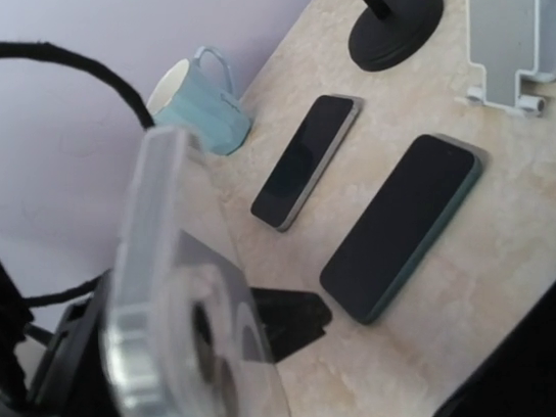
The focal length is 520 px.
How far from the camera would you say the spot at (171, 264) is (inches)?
About 3.4 inches.

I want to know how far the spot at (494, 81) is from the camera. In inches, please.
About 14.1 inches.

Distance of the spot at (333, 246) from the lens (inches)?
About 17.0 inches.

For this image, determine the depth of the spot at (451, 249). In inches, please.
About 13.5 inches.

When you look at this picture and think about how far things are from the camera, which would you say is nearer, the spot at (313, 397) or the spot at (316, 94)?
The spot at (313, 397).

